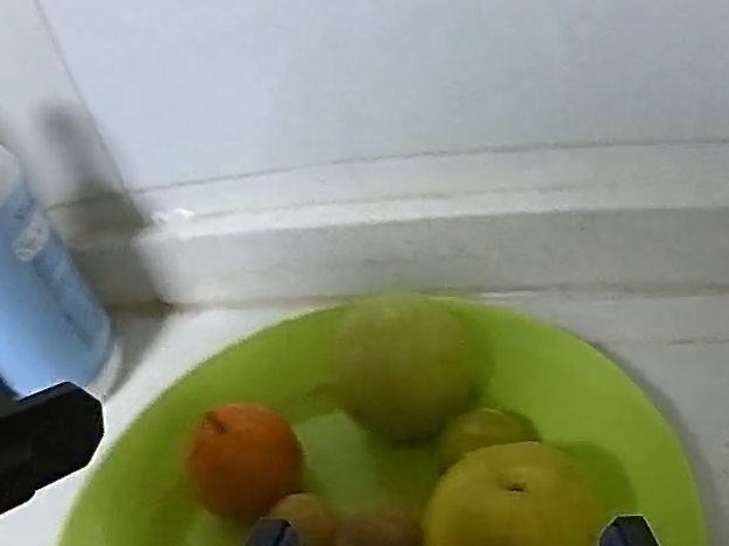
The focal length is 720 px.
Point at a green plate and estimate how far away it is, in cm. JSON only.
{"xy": [659, 472], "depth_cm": 21.2}
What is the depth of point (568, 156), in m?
0.274
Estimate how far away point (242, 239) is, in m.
0.317
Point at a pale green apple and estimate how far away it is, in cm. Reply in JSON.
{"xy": [402, 361], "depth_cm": 23.4}
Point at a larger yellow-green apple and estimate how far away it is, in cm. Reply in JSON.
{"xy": [507, 530], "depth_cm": 17.7}
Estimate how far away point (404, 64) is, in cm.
25.8
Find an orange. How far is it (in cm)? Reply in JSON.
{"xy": [245, 455], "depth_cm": 22.9}
